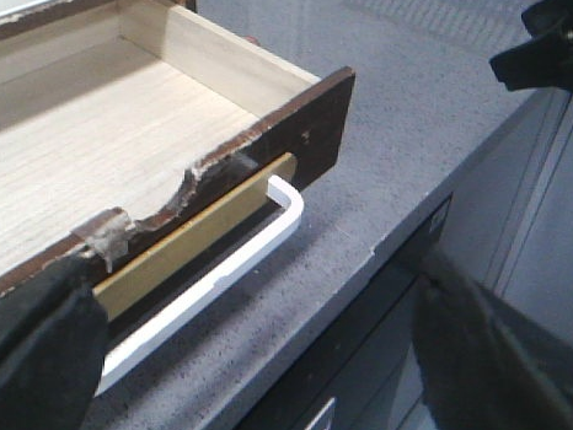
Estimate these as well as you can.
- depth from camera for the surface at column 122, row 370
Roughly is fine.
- 0.27 m
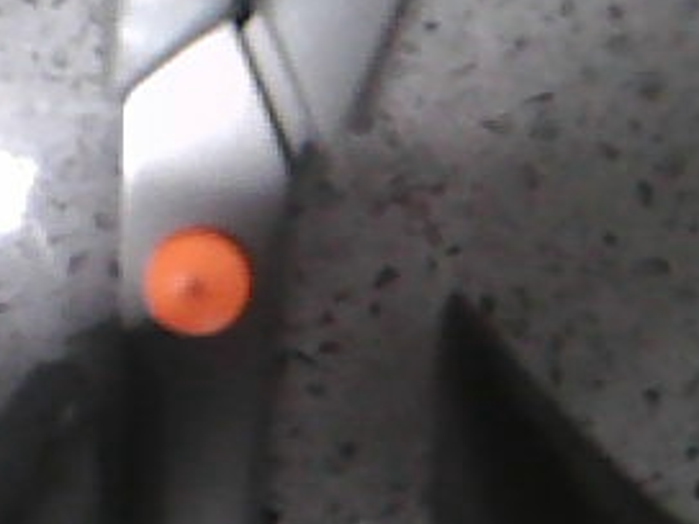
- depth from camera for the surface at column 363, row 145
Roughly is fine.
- 0.12 m
